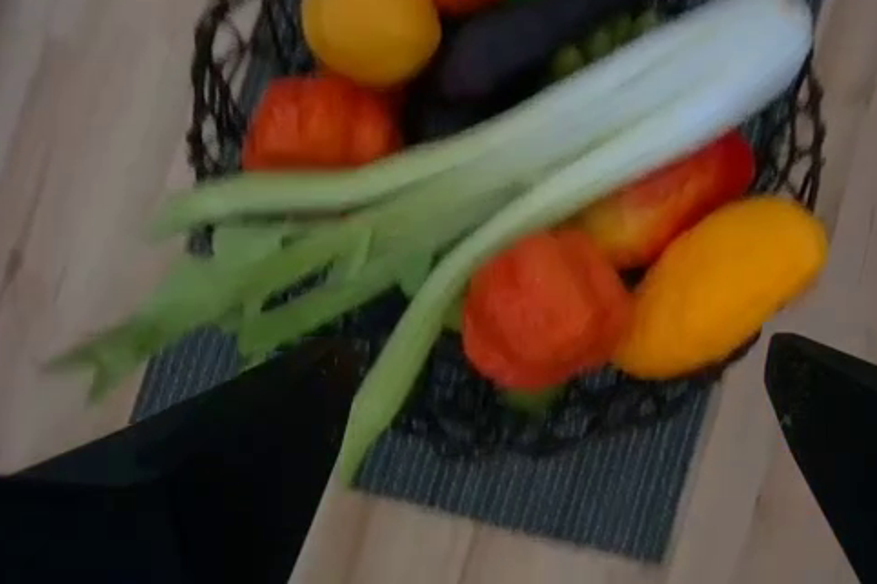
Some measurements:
Aligning with the lemon. Lateral correction? Vertical correction, in cm? No need to be exact.
It needs 8 cm left and 7 cm up.

Is the arm lined up on the yellow pepper, give or take 5 cm?
No.

offset fingertips→the leek, gripper frame, all three axes
Report lengths in cm. No need to be exact.
0 cm left, 1 cm up and 17 cm forward, gripper frame.

